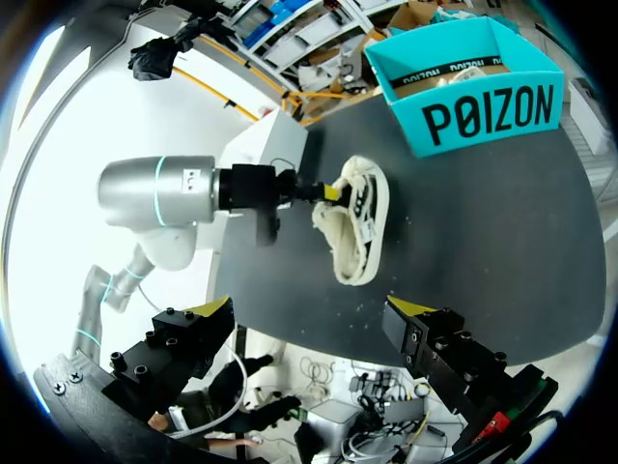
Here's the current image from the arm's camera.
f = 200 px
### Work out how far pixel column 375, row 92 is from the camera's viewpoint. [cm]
129.4 centimetres.

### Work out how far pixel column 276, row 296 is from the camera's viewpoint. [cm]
50.9 centimetres.

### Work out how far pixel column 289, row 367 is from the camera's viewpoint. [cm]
126.5 centimetres.

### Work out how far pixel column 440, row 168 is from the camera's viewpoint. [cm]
32.3 centimetres.

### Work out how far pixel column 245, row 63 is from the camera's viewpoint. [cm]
144.3 centimetres.

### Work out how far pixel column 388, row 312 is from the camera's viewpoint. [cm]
10.2 centimetres.

